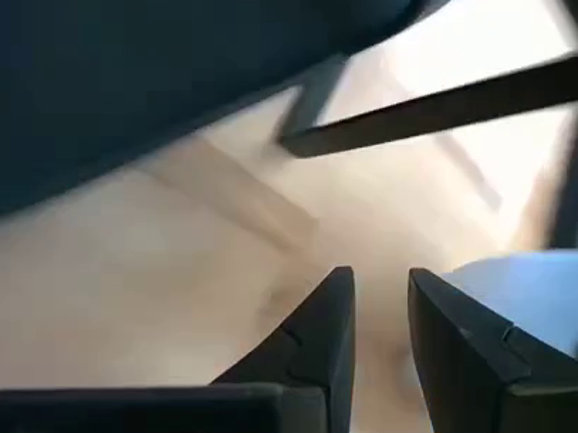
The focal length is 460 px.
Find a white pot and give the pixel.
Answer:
(537, 296)

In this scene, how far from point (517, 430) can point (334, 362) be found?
0.03m

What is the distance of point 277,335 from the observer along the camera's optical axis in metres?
0.07

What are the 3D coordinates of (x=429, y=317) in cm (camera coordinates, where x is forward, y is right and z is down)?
(8.4, 2.6, 1.9)

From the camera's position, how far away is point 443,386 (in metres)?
0.08

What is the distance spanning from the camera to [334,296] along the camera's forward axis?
0.291ft

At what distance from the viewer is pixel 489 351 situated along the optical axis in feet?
0.21

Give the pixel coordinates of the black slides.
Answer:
(110, 83)

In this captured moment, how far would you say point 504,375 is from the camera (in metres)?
0.06

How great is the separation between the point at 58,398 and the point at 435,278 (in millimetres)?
76

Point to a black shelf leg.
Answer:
[466, 97]

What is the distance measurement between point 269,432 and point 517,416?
1.31 inches

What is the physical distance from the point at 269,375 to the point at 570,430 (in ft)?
0.12

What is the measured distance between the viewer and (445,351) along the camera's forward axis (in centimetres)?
7.6

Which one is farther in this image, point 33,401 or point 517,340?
point 517,340

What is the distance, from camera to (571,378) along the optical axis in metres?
0.06

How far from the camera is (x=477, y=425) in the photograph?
6.4 cm

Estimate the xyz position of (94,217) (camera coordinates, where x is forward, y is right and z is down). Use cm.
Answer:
(15.1, -5.9, 0.0)
